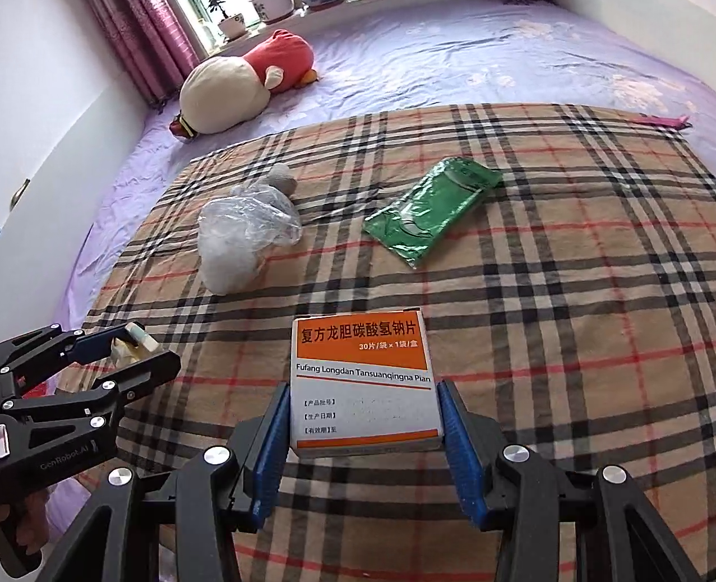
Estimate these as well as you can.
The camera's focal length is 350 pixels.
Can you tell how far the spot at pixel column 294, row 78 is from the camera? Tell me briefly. Depth: 99.1 cm.
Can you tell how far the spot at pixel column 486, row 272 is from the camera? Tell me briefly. Depth: 16.9 cm.
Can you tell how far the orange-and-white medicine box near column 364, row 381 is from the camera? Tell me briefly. Depth: 11.0 cm.
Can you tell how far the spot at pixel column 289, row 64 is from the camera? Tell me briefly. Depth: 94.1 cm.
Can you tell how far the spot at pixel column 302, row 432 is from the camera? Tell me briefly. Depth: 10.1 cm.
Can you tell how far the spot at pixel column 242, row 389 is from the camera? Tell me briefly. Depth: 17.0 cm.
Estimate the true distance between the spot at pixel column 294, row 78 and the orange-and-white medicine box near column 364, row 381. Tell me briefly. 117.5 cm or so.
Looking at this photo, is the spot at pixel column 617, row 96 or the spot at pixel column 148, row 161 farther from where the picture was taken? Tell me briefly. the spot at pixel column 148, row 161
